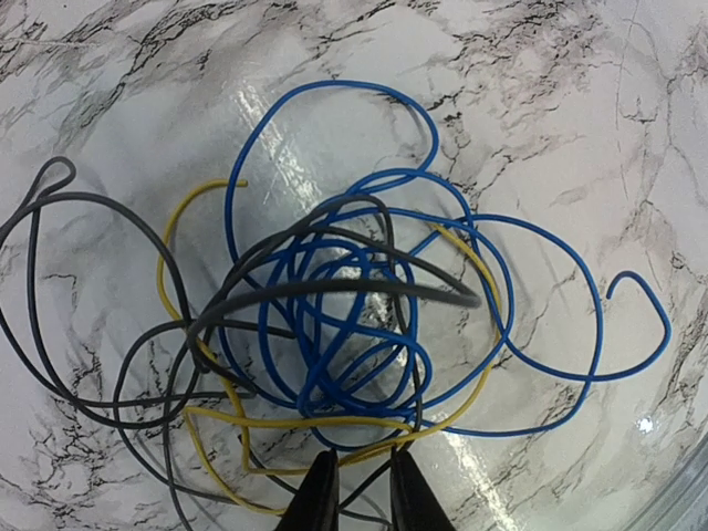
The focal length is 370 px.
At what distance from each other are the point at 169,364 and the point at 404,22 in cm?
13.9

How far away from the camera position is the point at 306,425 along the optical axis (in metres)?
0.10

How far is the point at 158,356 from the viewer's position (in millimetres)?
105

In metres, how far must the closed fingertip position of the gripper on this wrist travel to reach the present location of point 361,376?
0.03

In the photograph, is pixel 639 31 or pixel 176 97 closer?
pixel 176 97

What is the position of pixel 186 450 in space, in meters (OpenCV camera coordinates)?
(-0.059, 0.060, 0.108)

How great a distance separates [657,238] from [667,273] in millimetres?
19

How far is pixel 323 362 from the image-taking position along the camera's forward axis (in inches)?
4.06

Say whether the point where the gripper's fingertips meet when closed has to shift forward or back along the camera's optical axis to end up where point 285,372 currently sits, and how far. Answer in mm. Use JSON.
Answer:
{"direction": "forward", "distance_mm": 18}

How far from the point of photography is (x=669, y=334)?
0.14 m

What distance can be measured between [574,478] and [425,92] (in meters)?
0.17

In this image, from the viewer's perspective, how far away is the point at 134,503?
0.10 metres

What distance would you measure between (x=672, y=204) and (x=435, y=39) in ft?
0.44

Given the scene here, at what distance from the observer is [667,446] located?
14.4 cm

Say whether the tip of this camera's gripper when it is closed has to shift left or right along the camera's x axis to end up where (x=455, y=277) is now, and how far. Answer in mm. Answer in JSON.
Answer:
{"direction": "right", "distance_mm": 29}

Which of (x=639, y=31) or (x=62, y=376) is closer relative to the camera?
(x=62, y=376)

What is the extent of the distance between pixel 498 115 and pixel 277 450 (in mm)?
137

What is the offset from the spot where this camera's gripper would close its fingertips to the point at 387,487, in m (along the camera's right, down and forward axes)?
(0.009, 0.024, 0.026)

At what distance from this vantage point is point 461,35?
0.11m

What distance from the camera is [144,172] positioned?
10.1cm

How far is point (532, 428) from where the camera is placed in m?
0.13

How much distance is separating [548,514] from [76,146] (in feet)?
0.79

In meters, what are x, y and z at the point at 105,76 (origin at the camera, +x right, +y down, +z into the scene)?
(-0.088, -0.068, 0.096)

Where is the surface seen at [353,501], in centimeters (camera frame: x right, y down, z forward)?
(-0.3, 8.2, 11.7)

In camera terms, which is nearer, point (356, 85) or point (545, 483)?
point (356, 85)
